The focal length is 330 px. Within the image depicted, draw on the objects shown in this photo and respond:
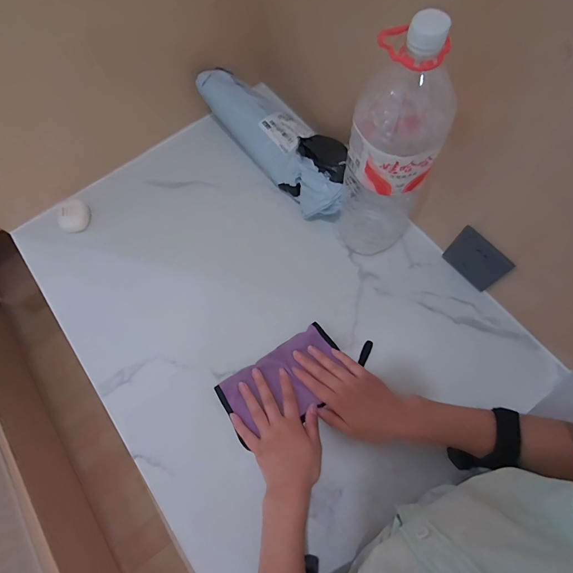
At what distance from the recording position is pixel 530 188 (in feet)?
1.244

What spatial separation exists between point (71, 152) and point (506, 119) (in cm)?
63.7

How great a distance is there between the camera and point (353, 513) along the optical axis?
43.2 centimetres

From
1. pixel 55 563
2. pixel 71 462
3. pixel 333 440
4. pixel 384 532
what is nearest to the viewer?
pixel 384 532

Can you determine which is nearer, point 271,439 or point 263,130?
point 271,439

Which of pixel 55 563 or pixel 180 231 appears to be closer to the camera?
pixel 180 231

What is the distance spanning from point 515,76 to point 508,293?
289 mm

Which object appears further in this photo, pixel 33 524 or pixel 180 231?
pixel 33 524

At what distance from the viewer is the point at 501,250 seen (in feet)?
1.516

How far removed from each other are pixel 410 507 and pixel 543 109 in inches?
17.53

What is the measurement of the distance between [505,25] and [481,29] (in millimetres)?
28

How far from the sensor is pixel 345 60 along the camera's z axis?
0.484 meters

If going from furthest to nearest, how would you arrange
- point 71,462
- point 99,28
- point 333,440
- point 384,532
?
1. point 71,462
2. point 99,28
3. point 333,440
4. point 384,532

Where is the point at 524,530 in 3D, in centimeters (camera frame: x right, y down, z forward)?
(18.4, 19.0, 24.6)

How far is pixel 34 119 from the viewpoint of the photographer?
1.770 feet

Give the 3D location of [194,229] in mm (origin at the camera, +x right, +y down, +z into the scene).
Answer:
(-171, -105, 629)

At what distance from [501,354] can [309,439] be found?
32.0 centimetres

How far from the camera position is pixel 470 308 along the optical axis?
530 millimetres

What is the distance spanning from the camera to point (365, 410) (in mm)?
445

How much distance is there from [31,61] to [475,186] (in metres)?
0.655

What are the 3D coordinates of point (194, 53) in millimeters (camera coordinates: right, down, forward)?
(-158, -398, 600)

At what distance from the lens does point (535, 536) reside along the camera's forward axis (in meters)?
0.236

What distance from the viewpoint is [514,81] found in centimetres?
33.4
